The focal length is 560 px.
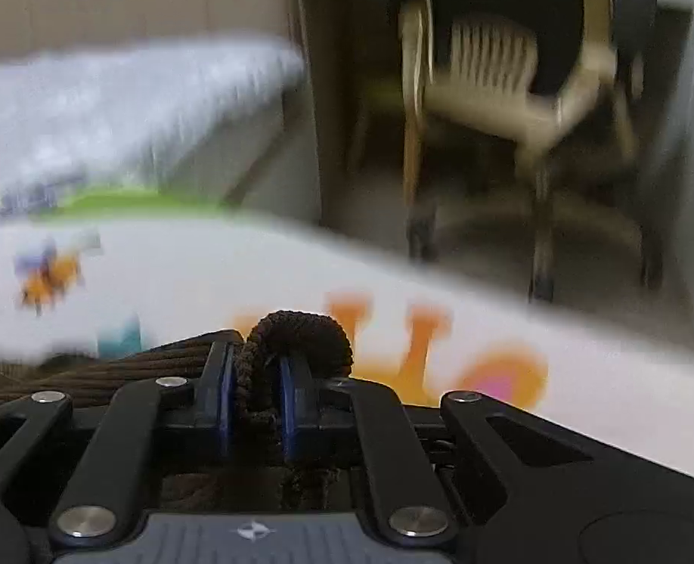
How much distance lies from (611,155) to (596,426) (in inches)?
30.94

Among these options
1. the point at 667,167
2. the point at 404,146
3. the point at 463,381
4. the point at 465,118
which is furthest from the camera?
the point at 404,146

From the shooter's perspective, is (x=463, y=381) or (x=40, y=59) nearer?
(x=463, y=381)

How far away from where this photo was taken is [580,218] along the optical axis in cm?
118.8

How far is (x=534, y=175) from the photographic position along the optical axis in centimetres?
91.6

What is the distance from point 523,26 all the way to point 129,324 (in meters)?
0.865

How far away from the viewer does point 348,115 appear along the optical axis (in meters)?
1.512

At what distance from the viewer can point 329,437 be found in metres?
0.088

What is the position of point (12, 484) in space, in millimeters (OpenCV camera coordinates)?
(-40, 27, 59)

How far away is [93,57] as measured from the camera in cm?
113.1

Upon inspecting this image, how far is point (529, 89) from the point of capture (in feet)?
2.967

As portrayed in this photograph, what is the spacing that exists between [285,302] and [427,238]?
0.953 metres

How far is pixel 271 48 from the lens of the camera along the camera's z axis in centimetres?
106.2

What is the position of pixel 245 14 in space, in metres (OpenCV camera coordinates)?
(-0.207, -0.575, 1.112)

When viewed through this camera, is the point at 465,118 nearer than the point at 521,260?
Yes

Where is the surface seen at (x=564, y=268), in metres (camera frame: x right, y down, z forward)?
(0.493, -0.021, 1.217)

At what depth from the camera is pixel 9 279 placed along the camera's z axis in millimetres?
376

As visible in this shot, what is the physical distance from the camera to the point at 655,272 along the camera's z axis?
1.135 m

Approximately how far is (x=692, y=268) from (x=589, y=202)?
1.011 feet

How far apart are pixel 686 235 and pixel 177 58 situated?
3.820 ft

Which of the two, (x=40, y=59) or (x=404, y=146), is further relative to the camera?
(x=404, y=146)

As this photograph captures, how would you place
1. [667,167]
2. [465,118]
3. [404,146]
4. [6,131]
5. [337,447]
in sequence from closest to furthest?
1. [337,447]
2. [6,131]
3. [465,118]
4. [667,167]
5. [404,146]

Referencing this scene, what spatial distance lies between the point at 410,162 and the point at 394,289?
1151 mm
